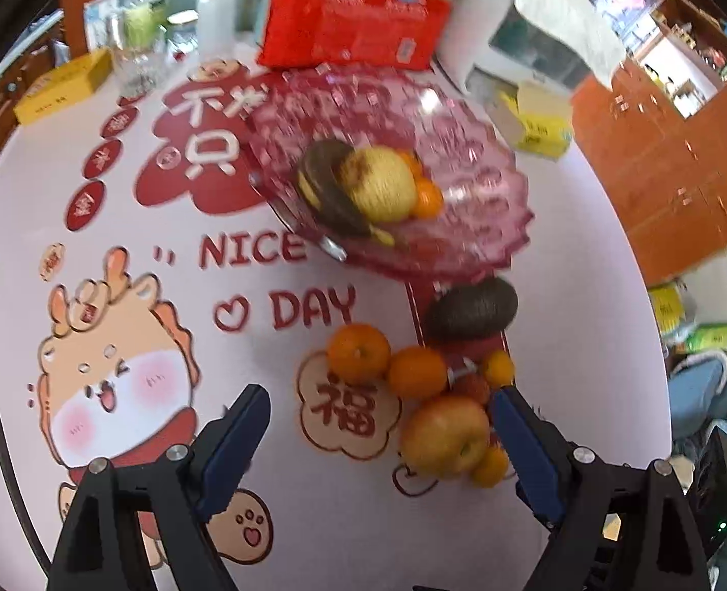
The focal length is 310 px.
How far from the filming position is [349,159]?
0.25m

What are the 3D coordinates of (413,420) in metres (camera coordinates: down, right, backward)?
(0.085, 0.034, -0.200)

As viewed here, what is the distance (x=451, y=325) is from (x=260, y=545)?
229 millimetres

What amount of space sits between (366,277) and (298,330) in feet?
0.24

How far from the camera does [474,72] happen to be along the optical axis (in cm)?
39.4

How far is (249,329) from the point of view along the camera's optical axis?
227mm

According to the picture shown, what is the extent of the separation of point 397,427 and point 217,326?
0.522 ft

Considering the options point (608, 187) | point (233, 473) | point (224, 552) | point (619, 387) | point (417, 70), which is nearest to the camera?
point (233, 473)

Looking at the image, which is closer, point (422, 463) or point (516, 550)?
point (422, 463)

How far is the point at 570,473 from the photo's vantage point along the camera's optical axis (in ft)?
0.19

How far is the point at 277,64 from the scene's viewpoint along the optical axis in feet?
1.12

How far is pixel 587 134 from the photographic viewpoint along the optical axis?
1439 mm

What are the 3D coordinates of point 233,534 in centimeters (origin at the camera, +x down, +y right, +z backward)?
(17.4, -9.8, -16.5)

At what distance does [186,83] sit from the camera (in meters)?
0.31

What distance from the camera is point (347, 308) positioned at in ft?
0.83

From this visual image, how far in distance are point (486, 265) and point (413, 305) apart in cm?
7.7

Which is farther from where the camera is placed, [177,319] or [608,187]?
[608,187]

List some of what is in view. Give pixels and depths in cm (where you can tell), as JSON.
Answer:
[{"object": "dark banana", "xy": [328, 195], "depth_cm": 22.1}, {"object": "yellow tin", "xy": [64, 85]}, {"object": "yellow pear", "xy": [379, 190], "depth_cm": 23.0}, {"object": "red-yellow apple", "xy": [445, 442], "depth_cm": 17.7}, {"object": "dark avocado", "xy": [471, 309], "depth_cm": 23.3}, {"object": "pink glass bowl", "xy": [481, 129]}]
